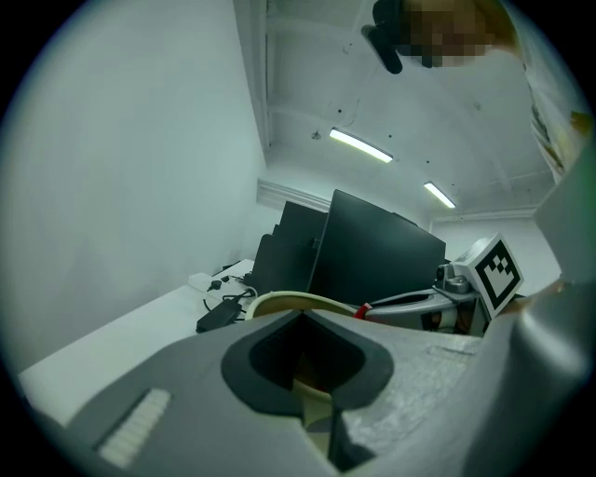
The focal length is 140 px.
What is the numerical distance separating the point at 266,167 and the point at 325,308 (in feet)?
11.15

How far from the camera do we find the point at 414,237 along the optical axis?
1.313 feet

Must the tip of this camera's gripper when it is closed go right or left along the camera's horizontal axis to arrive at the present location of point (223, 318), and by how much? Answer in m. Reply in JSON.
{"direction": "left", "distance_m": 0.184}

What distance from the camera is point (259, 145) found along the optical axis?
2158 millimetres

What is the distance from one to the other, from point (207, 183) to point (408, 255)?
1595 millimetres

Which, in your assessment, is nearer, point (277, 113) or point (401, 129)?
point (401, 129)

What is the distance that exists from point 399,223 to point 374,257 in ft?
0.49

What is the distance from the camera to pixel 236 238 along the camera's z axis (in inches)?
95.02

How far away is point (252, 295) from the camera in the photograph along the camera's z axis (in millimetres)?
446

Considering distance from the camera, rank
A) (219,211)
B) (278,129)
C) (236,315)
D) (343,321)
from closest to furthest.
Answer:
1. (343,321)
2. (236,315)
3. (219,211)
4. (278,129)

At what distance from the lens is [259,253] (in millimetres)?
473

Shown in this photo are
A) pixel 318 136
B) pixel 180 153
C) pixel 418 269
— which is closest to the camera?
pixel 418 269

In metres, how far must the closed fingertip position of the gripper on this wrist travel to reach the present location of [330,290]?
0.26

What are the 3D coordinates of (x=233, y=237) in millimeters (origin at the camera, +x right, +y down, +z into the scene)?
(-1117, -48, 2265)

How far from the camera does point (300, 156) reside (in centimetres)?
306.7

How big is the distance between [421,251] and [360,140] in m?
2.21

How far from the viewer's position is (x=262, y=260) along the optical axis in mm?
473

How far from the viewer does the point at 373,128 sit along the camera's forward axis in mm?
1947

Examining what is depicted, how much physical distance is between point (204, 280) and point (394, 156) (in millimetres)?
3525

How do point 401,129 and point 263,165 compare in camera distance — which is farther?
point 263,165

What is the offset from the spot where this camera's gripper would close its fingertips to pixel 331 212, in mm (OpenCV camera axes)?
(79, -127, 262)

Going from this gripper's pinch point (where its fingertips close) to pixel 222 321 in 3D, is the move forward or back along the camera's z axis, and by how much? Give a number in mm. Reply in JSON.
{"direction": "forward", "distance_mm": 156}

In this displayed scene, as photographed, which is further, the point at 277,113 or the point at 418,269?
the point at 277,113

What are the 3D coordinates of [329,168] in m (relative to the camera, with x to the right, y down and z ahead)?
(0.724, -1.719, 3.105)

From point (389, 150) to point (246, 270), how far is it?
3.25 metres

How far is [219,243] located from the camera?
1786 mm

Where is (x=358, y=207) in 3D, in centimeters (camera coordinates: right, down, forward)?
(17.5, -9.5, 38.4)
